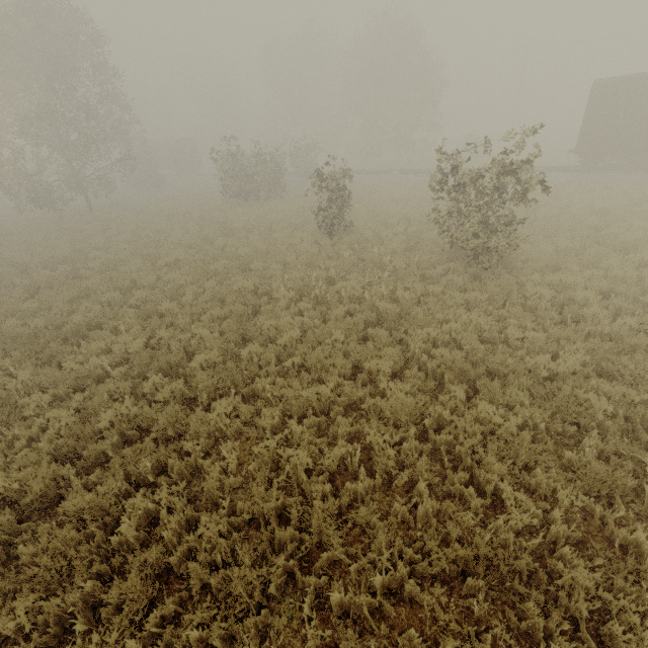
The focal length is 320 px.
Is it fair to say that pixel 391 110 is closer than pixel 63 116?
No

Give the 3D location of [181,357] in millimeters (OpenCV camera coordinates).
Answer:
(-3380, 806, 7699)

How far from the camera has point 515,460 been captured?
4.93 meters

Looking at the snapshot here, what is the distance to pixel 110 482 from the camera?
191 inches

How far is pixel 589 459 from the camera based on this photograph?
15.2 feet

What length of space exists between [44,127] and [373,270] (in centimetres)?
2665

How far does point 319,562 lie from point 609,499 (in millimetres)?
3957

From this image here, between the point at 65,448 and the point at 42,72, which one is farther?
the point at 42,72

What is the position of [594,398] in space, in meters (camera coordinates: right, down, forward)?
(4.32, 1.19, 5.16)

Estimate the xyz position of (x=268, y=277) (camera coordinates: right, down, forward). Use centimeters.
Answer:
(-200, -167, 1177)

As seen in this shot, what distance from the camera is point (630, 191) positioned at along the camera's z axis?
1702 centimetres

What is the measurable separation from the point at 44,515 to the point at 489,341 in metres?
8.96

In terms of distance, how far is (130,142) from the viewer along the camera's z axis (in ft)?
92.8

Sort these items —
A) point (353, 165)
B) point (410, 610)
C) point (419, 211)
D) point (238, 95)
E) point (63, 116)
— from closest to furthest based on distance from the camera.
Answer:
point (410, 610)
point (419, 211)
point (63, 116)
point (353, 165)
point (238, 95)

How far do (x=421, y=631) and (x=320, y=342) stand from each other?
5.49 metres

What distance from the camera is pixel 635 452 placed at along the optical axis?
4777 mm

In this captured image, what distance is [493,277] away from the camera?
9672mm

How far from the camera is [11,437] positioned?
6074mm

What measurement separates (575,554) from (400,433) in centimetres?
244

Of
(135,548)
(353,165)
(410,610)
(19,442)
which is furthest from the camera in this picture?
(353,165)

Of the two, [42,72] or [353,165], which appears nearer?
[42,72]

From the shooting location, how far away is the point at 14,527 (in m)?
4.63
